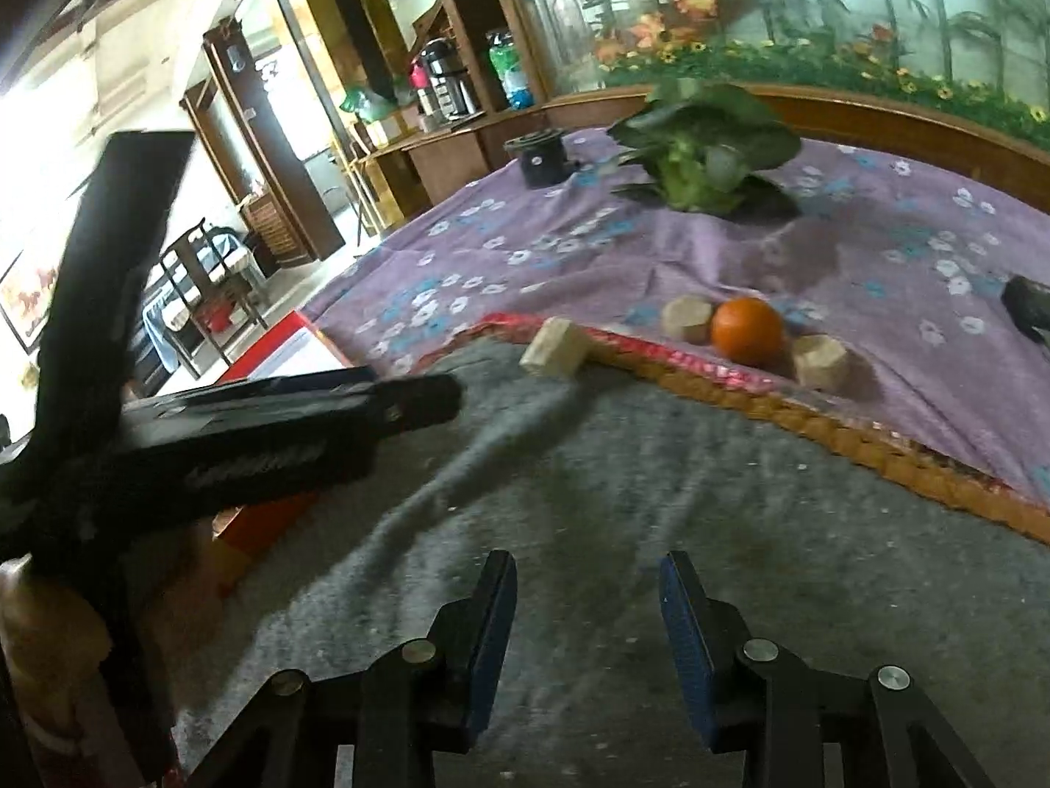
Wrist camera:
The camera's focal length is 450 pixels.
Which way, right or left, should the robot turn its wrist to bring the orange @ 745,327 to the middle of the picture?
Answer: right
If the image were flipped left-to-right, on which side of the orange @ 745,327 would the beige chunk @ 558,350 be, right or left?
Answer: right
